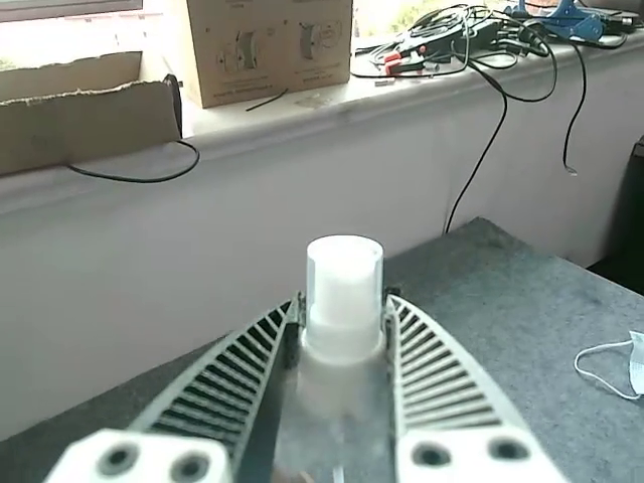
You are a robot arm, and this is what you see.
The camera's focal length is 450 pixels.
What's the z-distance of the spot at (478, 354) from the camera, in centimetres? 52.0 centimetres
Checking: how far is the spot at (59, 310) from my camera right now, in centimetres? 43.0 centimetres
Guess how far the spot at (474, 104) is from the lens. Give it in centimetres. 65.4 centimetres
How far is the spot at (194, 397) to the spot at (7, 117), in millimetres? 307 millimetres
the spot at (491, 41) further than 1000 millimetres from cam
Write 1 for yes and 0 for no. 0
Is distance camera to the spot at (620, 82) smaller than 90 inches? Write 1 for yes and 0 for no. 1
